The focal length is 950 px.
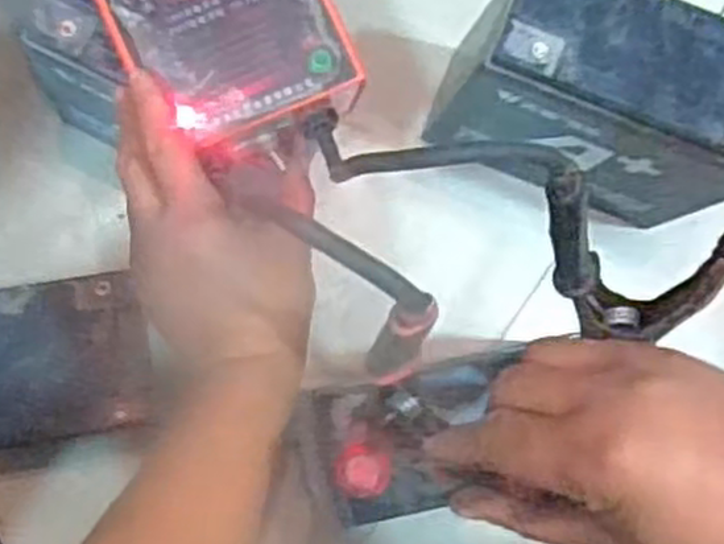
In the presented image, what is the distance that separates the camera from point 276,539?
674 millimetres

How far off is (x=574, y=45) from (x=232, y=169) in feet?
0.68

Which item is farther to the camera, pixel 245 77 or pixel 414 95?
pixel 414 95

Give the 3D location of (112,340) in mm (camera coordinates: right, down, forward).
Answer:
(-154, 42, 571)

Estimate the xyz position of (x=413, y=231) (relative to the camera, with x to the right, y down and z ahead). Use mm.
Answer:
(35, -30, 725)

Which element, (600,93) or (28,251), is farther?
(28,251)

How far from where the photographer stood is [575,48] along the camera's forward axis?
0.56 meters

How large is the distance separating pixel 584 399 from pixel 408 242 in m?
0.40

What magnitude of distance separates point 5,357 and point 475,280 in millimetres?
346

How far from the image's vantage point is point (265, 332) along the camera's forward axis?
427 millimetres

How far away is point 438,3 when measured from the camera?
733 millimetres

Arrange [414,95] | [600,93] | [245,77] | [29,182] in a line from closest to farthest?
[245,77] < [600,93] < [29,182] < [414,95]

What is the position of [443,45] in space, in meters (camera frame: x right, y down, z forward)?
(0.057, -0.168, 0.728)

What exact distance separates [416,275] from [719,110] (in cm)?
24.6

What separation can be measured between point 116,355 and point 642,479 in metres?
0.35

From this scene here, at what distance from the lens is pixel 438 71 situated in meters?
0.73

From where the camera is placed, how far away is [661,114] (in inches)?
22.15

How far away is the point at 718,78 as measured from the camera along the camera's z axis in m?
0.57

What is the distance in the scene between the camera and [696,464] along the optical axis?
12.55 inches

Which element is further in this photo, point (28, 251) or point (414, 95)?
point (414, 95)

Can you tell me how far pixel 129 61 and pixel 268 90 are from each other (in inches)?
2.74

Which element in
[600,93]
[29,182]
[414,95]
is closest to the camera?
[600,93]

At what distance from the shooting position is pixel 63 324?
1.855ft
